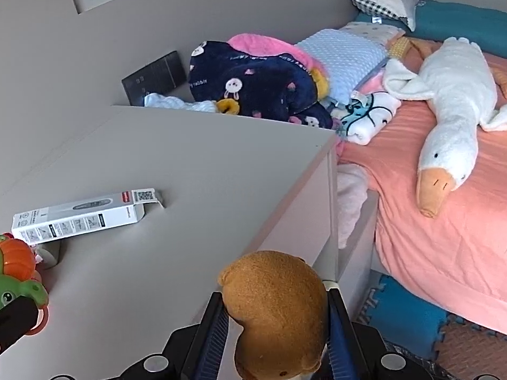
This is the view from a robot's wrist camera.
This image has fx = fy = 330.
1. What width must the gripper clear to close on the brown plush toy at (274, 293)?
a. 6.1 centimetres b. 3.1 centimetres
b
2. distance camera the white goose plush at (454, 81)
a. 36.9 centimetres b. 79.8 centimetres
b
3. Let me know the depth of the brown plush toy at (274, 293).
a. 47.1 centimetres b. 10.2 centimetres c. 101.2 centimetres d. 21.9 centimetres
b
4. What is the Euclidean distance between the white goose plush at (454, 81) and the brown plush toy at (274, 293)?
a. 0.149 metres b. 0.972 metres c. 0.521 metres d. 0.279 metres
b
